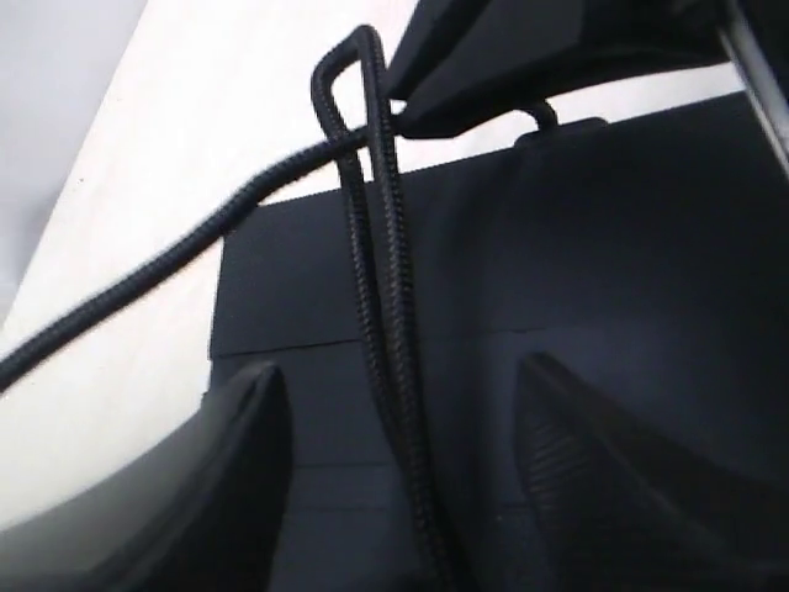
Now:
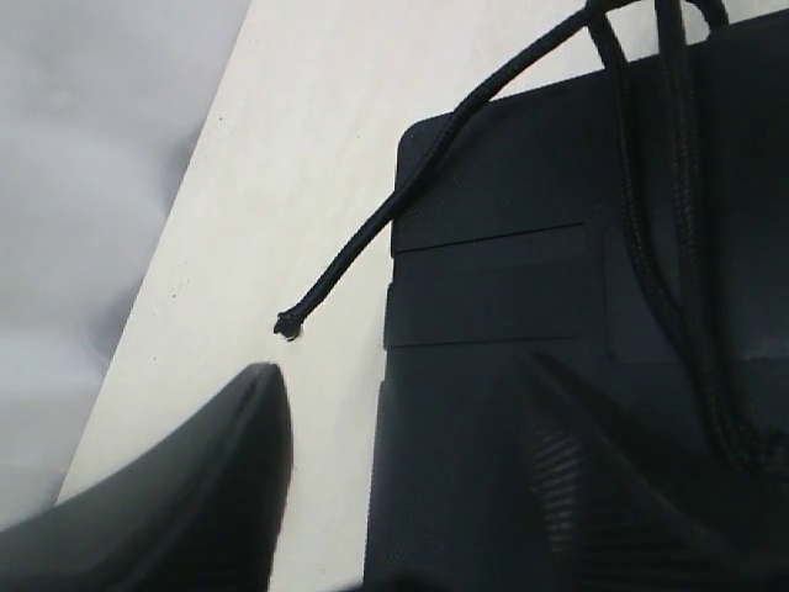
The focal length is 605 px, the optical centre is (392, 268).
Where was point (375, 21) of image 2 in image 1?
[243, 89]
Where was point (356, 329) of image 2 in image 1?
hidden
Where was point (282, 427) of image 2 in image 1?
on the gripper
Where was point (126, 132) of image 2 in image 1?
out of view
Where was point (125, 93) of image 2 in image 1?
out of view
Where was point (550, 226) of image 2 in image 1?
[359, 341]
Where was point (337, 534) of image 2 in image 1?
out of view
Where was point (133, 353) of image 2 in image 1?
out of view
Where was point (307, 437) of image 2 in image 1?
hidden
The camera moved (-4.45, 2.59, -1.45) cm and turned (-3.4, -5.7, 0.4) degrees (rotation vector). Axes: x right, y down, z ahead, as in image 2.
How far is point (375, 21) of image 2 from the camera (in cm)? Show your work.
Match in image 1: (243, 89)
Lens distortion: small
Without the rotation = (243, 89) rotated by (3.4, 5.7, -0.4) degrees = (302, 54)
Parallax in x = 302 − 375 = -73 px
Pixels from centre = 302 − 392 = -90 px
Depth = (focal length × move right − pixels from centre × move ahead) ÷ parallax = (605 × (-4.45) − (-90) × (-1.45)) ÷ (-73) = (-2692.25 − 130.5) ÷ (-73) = -2822.75 ÷ (-73) = 38.7 cm
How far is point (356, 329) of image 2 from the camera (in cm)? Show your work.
Match in image 1: hidden, so can't triangulate
Estimated depth ≈ 32.4 cm
